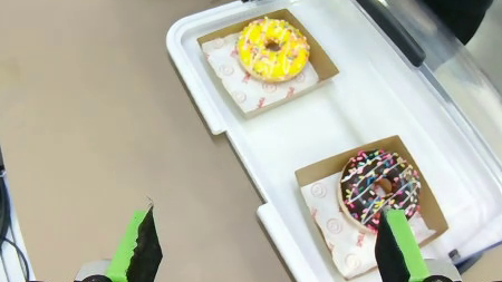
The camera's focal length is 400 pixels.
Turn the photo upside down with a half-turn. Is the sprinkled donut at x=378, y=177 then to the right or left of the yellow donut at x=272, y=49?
left
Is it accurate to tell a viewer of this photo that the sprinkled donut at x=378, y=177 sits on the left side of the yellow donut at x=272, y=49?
no
